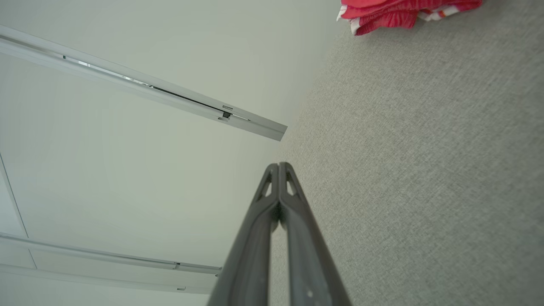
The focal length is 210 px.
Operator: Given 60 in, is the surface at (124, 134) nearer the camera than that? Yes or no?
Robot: yes
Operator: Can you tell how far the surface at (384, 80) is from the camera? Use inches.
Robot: About 8.1 in from the camera.
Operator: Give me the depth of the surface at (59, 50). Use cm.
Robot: Depth: 50.9 cm.
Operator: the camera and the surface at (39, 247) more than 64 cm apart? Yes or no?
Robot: yes
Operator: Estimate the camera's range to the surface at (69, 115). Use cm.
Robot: Maybe 62.0 cm.
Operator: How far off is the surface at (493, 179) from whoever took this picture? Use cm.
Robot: The surface at (493, 179) sits about 11.1 cm away.
